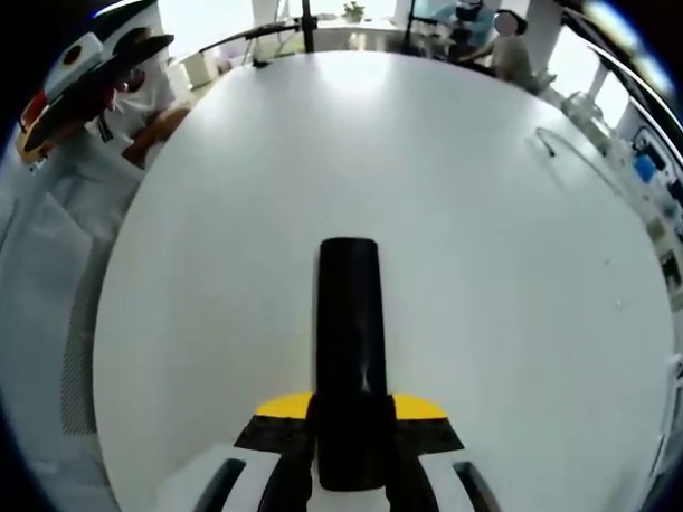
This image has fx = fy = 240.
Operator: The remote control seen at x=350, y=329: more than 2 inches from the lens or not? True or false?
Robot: True.
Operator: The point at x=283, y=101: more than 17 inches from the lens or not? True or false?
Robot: False.
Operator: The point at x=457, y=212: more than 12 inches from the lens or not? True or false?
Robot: False.
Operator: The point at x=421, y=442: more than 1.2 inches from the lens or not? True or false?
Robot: True.
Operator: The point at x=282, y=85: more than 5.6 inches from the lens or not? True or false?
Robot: True.
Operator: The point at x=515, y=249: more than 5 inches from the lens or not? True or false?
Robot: True.
